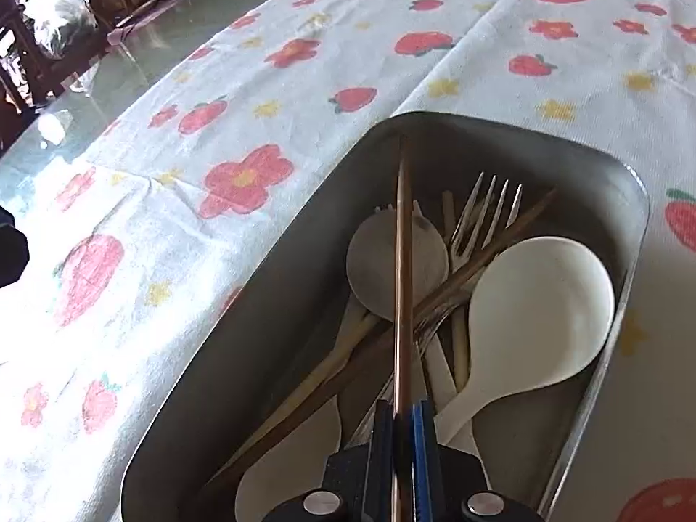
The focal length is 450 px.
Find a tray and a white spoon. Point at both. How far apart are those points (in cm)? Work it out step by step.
Tray: at (281, 322), depth ≈ 17.5 cm
White spoon: at (543, 303), depth ≈ 16.4 cm
Difference in the image plane ≈ 10.2 cm
Depth difference = 17.5 − 16.4 = 1.1 cm
Distance = √(difference in the image plane² + depth difference²) = √(10.2² + 1.1²) = 10.3 cm
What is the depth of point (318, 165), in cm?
26.2
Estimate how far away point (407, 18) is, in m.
0.37
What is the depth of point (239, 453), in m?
0.16
